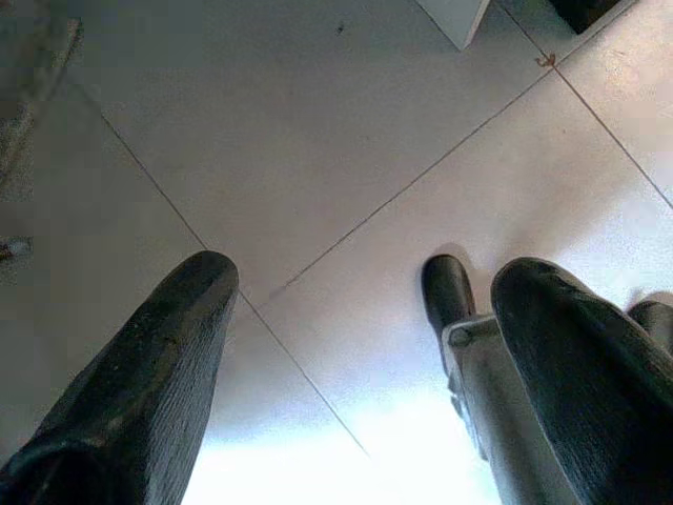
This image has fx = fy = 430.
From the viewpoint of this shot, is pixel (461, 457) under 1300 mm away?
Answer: yes
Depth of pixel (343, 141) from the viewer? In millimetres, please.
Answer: Approximately 628 mm.
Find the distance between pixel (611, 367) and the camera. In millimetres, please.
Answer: It's about 65 mm away.
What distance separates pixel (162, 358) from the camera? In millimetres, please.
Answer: Its depth is about 65 mm.
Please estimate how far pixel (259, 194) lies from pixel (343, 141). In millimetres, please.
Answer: The distance is about 149 mm.
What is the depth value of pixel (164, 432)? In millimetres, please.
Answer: I'd say 64 mm.
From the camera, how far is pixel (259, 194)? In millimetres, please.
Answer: Approximately 649 mm.
